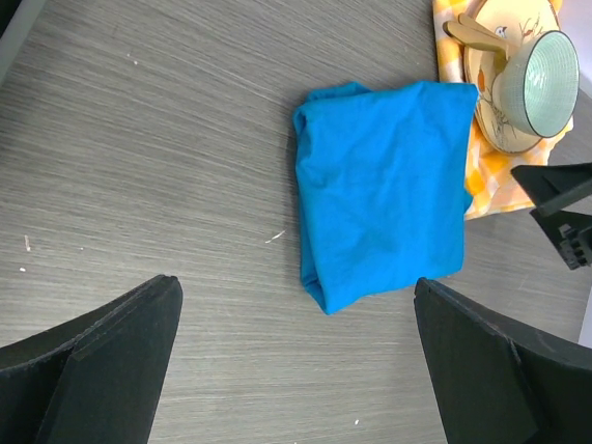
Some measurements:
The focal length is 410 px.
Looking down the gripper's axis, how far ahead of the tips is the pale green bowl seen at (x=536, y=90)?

~33.6 cm.

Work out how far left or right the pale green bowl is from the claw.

Right 27.0 cm.

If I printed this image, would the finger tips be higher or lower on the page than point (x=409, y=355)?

Higher.

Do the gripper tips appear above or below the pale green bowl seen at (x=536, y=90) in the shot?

Below.

